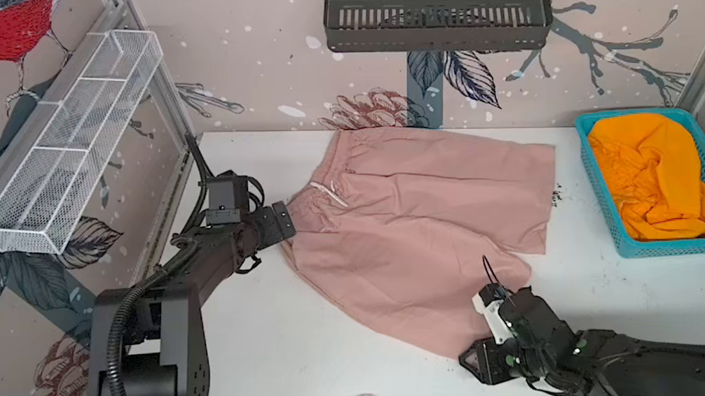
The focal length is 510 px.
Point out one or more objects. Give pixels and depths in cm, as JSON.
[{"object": "pink shorts", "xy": [412, 238], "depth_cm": 102.4}, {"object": "teal plastic basket", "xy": [660, 187], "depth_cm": 101.9}, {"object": "white wire mesh shelf", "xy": [34, 210], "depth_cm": 70.6}, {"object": "black hanging wire basket", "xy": [363, 13], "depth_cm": 95.2}, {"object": "orange shorts", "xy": [652, 161], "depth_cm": 105.4}]
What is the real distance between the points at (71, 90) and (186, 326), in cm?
53.0
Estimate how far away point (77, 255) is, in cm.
87.6
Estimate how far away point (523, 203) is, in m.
1.095
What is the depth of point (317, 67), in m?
1.137
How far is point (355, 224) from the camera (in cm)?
105.7
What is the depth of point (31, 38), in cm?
78.1
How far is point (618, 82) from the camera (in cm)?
116.4
